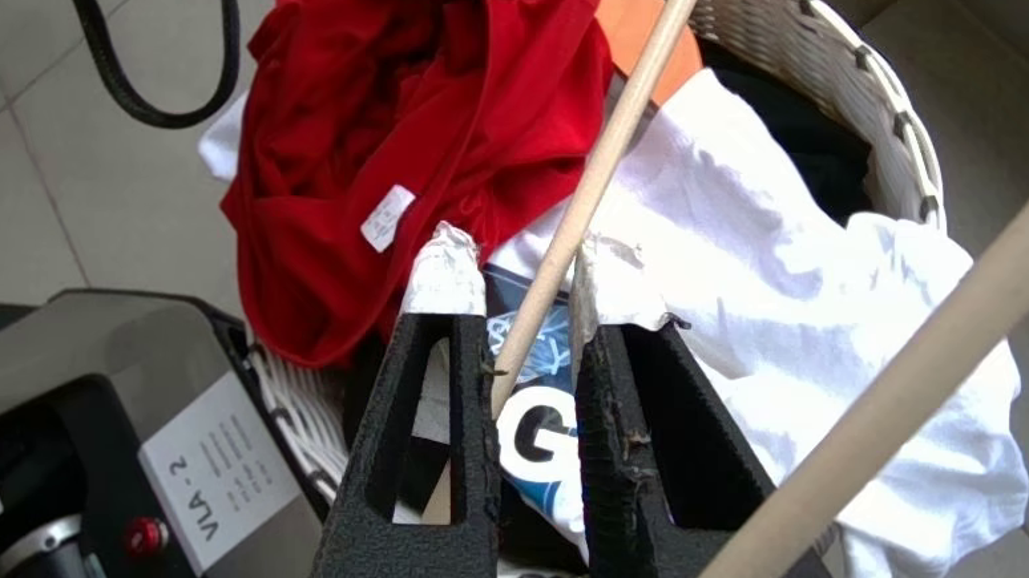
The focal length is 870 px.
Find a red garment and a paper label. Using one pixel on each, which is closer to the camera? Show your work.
Red garment: at (430, 89), depth ≈ 39.8 cm
Paper label: at (222, 481), depth ≈ 56.8 cm
Depths: 39.8 < 56.8
Answer: red garment
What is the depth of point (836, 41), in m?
0.403
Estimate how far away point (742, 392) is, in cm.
36.3
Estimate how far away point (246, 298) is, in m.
0.456
